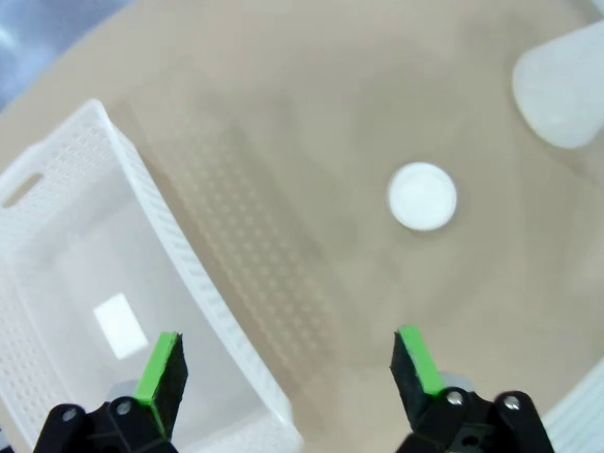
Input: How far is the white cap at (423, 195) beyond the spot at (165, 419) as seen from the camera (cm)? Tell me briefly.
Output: I'd say 18.8 centimeters.
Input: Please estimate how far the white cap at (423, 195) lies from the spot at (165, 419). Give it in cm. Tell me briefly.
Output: Just about 24.9 centimeters.
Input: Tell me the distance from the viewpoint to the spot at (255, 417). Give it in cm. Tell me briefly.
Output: Maybe 28.1 centimeters.
